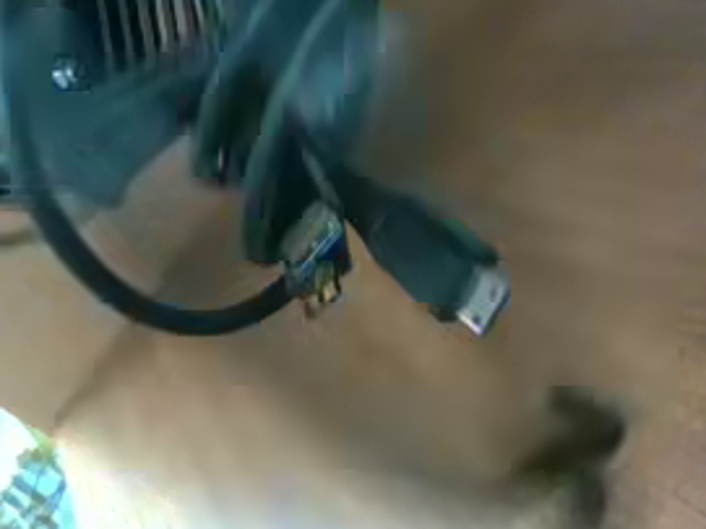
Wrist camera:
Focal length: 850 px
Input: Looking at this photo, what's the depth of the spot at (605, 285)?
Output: roughly 474 mm
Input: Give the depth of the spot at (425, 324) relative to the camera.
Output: roughly 560 mm
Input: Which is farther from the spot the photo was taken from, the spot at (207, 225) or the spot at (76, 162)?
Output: the spot at (207, 225)
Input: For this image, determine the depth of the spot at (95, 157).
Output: roughly 184 mm
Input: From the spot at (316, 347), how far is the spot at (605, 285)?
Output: roughly 229 mm
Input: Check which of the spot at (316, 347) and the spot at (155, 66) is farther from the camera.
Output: the spot at (316, 347)
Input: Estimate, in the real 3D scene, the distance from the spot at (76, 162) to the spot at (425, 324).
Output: roughly 398 mm
